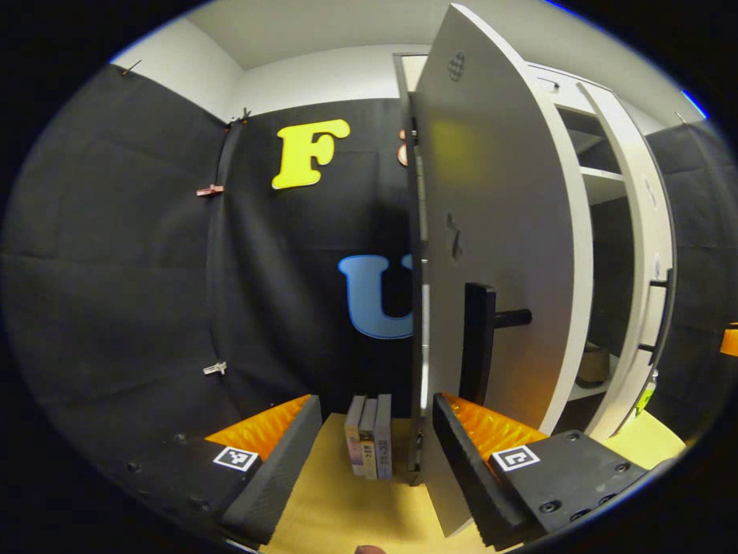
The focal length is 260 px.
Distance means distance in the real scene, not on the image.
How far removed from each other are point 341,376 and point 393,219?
26.79 inches

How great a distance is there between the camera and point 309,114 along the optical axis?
33.77 inches

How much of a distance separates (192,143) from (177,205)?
0.996 ft

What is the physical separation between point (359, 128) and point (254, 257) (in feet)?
2.29

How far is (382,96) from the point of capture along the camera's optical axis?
83.6 cm

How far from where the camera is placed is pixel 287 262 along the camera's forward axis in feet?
2.87

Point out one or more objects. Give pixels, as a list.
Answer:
- tabletop [346,506]

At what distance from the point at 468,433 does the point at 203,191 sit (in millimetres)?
1042

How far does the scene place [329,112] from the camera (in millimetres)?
854

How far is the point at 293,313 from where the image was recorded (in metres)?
0.88

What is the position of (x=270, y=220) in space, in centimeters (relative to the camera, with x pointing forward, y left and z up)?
(86.9, 36.5, 23.4)

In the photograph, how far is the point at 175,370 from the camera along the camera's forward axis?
0.57 meters

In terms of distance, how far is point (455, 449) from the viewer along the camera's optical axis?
3.24 inches

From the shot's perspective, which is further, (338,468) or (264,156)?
(264,156)

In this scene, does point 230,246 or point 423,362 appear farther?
point 230,246

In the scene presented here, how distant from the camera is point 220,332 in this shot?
797 mm

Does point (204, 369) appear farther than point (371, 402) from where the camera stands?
Yes

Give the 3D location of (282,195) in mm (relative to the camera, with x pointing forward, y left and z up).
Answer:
(871, 323, 342)
